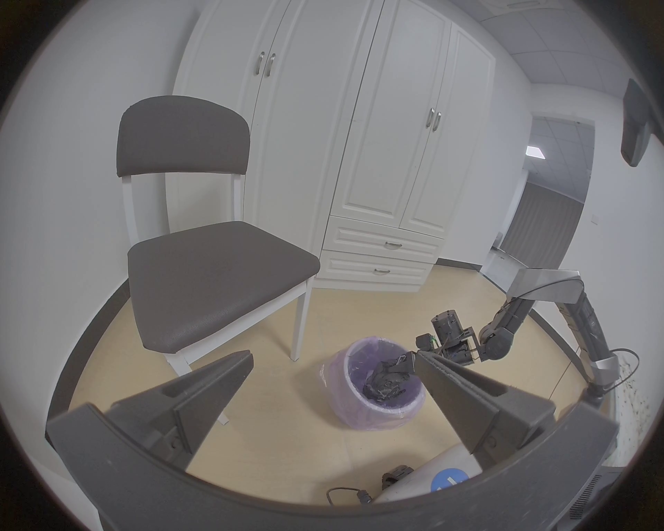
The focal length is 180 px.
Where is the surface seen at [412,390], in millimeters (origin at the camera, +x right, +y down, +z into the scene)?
(222, 336, 402)

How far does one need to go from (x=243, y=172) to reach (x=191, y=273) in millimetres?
407

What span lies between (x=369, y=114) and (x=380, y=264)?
78.5 cm

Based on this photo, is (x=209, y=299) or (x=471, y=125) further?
(x=471, y=125)

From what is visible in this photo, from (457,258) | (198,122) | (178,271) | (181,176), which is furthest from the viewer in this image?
(457,258)

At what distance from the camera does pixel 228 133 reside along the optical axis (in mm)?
405

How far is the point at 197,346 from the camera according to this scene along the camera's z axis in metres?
0.231

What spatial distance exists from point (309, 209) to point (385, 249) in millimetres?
484

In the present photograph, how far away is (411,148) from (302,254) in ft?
2.525

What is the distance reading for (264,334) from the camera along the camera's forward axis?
0.701 meters

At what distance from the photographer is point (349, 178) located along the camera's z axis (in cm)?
76.7

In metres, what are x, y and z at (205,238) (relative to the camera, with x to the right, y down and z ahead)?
(-0.320, -0.072, 0.399)

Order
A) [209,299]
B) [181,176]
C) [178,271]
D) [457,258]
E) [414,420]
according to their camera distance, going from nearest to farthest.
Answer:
[209,299]
[178,271]
[414,420]
[181,176]
[457,258]

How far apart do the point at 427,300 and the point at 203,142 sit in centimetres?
146.2

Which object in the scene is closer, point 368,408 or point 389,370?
point 368,408

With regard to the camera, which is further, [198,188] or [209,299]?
[198,188]

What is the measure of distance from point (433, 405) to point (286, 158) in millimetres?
1178

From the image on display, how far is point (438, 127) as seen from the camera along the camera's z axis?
679 millimetres

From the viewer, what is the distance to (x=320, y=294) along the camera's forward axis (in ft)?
3.364

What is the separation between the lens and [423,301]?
3.866ft

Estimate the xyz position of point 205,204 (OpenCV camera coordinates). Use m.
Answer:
(-0.566, -0.279, 0.683)

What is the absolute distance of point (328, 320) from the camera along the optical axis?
86.4 cm

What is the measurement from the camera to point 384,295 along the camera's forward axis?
3.776ft
